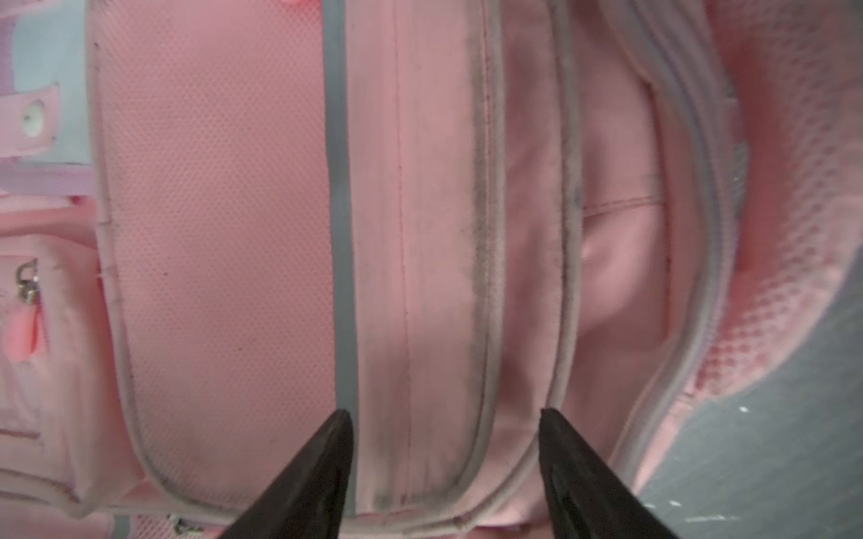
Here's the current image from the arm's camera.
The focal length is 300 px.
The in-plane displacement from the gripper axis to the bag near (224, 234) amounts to 8 centimeters to the left and 4 centimeters up.
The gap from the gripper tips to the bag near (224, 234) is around 10 centimeters.
